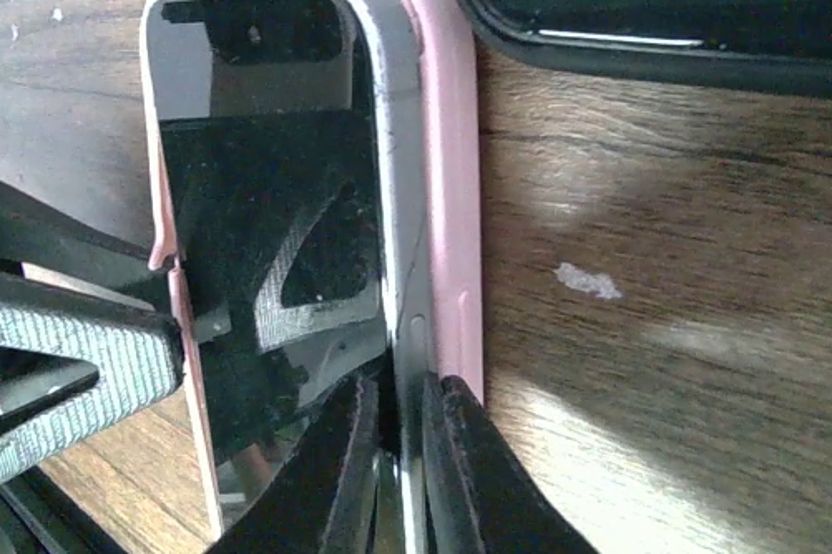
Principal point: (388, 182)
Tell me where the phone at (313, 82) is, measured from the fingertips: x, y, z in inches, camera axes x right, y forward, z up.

(-0.5, -0.3, 1.9)

